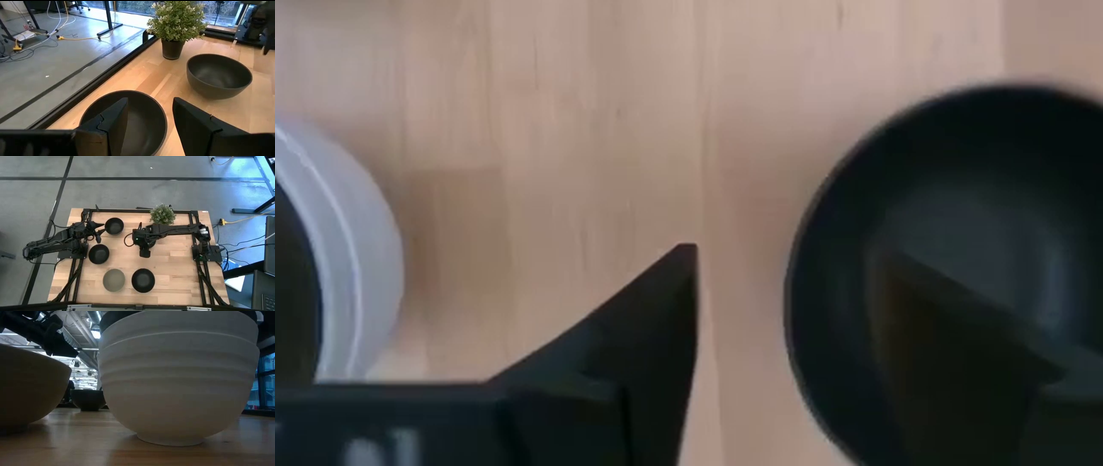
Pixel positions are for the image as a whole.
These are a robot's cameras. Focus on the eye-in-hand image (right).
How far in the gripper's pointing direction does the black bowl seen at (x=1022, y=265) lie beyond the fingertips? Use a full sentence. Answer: Projected onto the approach axis, the distance from the fingertips to the black bowl seen at (x=1022, y=265) comes to 12.2 centimeters.
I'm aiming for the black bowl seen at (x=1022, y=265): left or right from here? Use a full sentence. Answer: Compared with the jaws, the black bowl seen at (x=1022, y=265) is off to the right.
